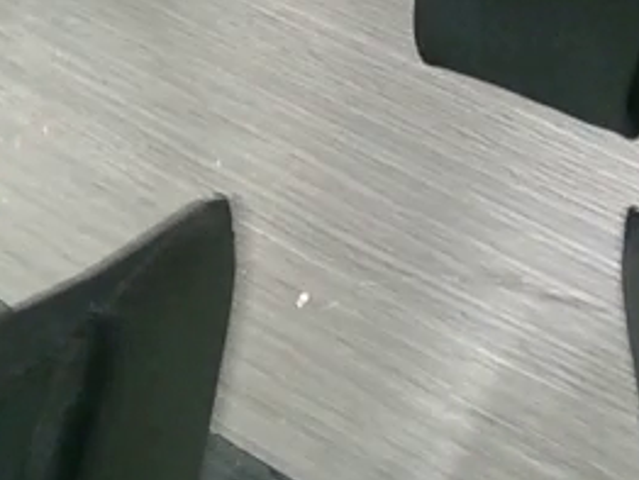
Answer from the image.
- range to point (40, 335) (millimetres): 97
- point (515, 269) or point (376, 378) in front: point (515, 269)
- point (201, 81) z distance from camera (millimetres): 298
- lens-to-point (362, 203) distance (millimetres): 290
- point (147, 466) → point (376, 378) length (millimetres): 229
